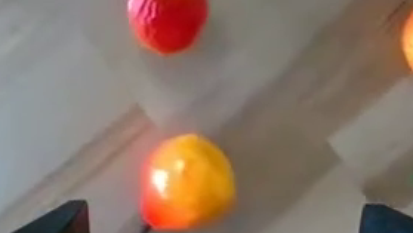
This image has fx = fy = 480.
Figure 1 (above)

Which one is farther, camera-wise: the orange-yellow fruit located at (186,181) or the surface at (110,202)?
The surface at (110,202).

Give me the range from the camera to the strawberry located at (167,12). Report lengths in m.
Around 0.153 meters.

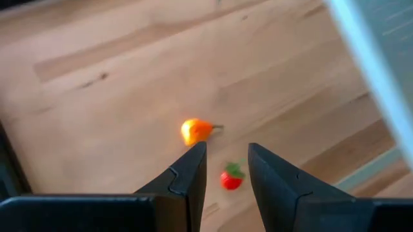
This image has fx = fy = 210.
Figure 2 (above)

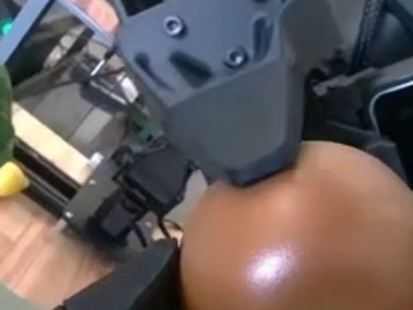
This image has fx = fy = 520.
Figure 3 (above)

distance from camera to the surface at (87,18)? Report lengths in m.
Around 1.680 meters.

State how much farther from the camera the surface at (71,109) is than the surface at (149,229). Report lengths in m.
Around 1.924 meters.

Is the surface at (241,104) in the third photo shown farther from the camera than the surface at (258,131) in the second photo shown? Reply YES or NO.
NO.

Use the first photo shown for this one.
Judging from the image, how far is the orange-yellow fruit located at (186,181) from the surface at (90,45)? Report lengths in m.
Around 0.058 meters.

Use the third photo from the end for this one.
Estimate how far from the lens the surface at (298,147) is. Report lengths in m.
Around 0.184 meters.

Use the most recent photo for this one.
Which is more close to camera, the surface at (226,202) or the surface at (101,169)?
The surface at (226,202).

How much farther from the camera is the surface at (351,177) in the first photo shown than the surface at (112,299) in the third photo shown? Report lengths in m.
0.112 meters.

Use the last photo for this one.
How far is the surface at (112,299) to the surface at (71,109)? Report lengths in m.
Around 2.696 meters.

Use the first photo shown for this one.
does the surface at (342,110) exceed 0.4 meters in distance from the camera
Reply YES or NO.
NO.

